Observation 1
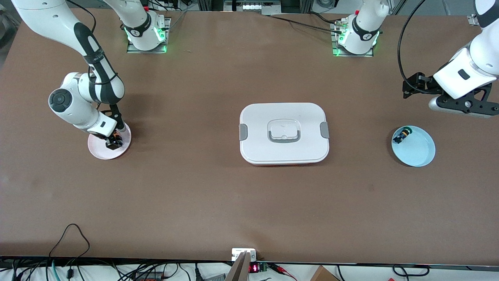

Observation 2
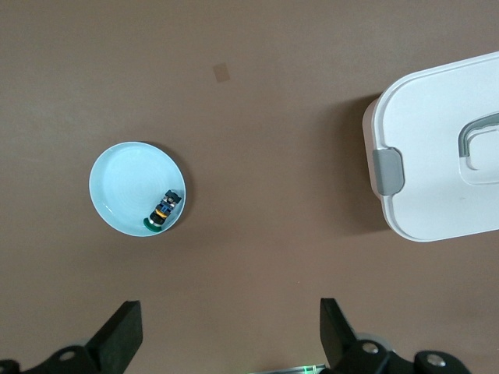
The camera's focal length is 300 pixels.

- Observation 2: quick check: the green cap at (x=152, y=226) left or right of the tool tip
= left
